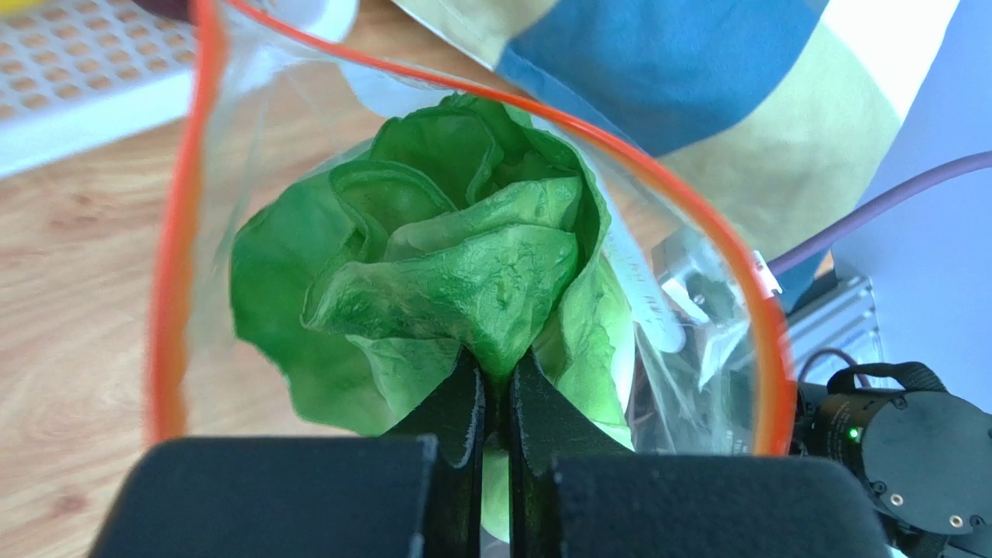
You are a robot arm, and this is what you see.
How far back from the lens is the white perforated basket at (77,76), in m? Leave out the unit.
0.282

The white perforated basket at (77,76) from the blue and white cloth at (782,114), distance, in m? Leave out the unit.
0.458

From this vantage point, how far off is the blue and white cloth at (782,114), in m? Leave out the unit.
0.371

